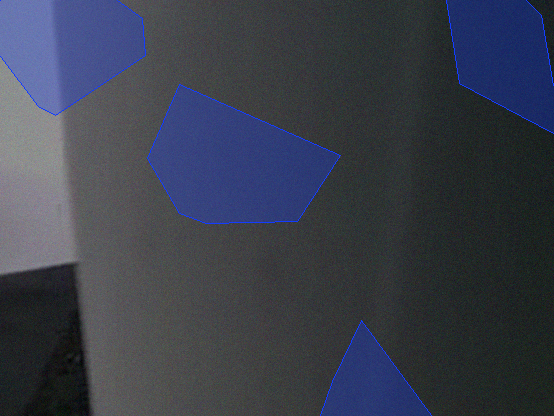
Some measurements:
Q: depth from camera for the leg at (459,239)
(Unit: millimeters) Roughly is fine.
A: 38
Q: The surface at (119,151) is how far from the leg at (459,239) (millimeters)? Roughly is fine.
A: 19
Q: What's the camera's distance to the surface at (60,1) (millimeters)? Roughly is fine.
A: 45
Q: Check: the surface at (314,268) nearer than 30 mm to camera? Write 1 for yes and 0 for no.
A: 0
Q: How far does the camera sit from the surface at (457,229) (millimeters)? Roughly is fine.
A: 38
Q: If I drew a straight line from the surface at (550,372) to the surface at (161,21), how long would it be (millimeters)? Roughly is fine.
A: 26
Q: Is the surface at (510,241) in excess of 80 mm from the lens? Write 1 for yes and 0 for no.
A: 0
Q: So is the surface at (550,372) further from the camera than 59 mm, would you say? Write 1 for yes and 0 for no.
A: 0
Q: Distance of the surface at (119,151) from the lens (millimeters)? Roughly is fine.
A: 45
